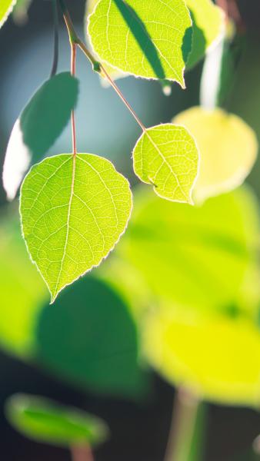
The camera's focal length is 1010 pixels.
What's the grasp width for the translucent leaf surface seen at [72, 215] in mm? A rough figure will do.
35 millimetres.
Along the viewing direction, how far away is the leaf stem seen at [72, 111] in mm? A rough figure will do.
346 millimetres.
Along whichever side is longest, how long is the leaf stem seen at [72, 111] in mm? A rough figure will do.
39 millimetres.
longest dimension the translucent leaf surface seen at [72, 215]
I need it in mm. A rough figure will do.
50 millimetres.
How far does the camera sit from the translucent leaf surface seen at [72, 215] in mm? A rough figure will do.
335 millimetres.
